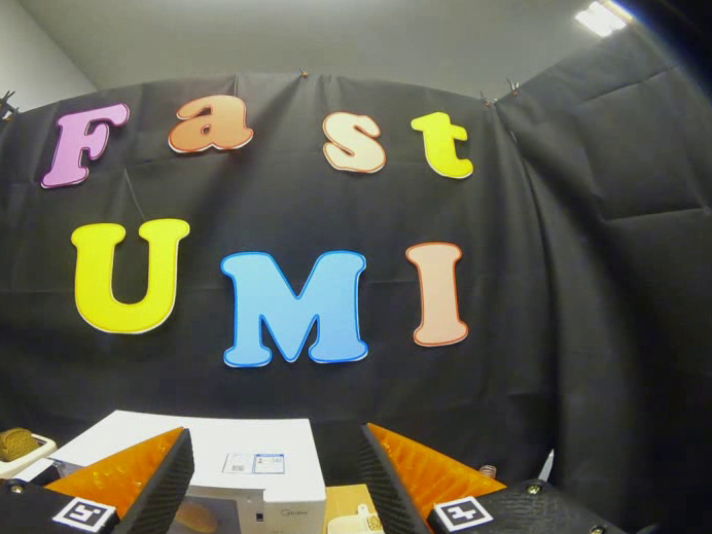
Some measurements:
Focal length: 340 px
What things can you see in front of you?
I can see colorful letters on a black cloth, a white boxy appliance, a ceiling light, and my orange gripper fingers with black-and-white markers.
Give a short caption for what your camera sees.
Colorful letters on a black backdrop
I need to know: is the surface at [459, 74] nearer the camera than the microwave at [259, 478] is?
no
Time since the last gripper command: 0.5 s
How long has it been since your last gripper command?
It has been 0.5 s since my last gripper command.
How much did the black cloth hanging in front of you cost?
Can't tell from a photo.
